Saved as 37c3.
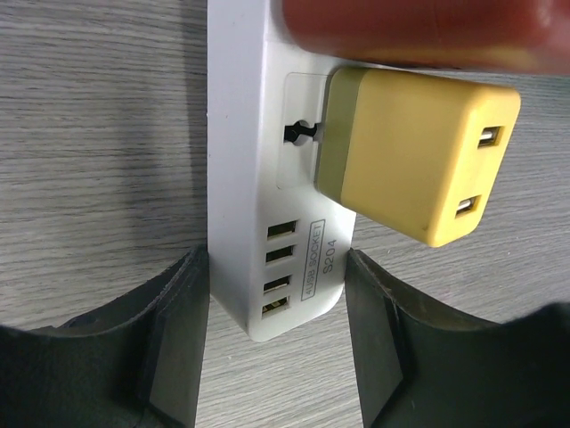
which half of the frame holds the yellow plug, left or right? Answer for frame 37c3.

Right

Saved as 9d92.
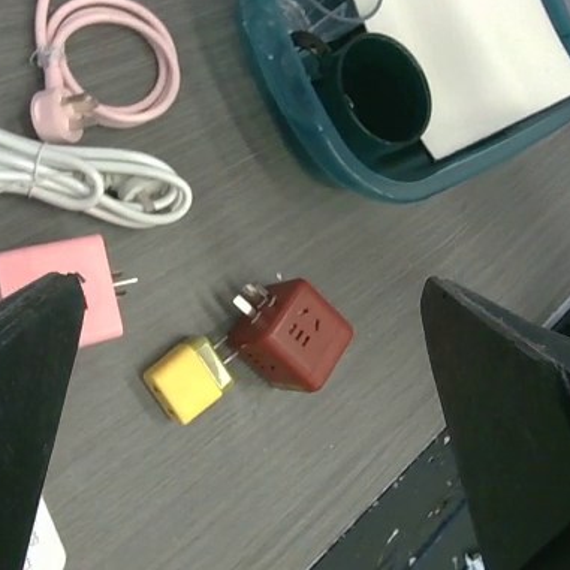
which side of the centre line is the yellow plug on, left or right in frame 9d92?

Left

